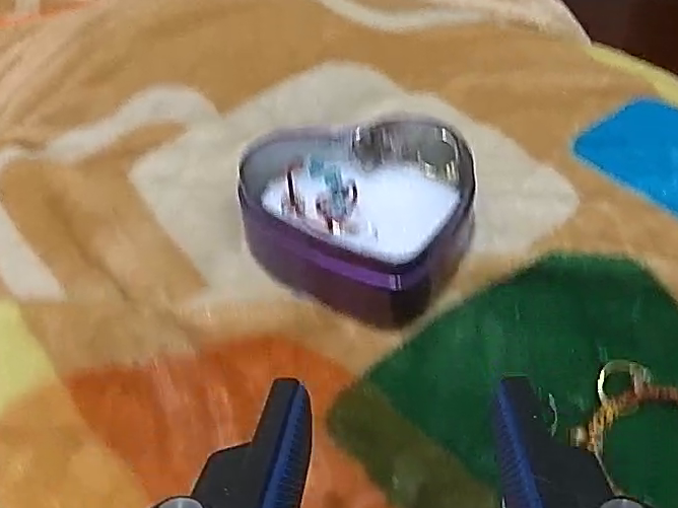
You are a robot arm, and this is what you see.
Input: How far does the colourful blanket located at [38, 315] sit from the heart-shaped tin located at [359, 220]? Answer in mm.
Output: 129 millimetres
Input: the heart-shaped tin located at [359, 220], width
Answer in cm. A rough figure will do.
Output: 9 centimetres
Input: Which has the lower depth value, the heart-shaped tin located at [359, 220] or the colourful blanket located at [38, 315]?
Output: the colourful blanket
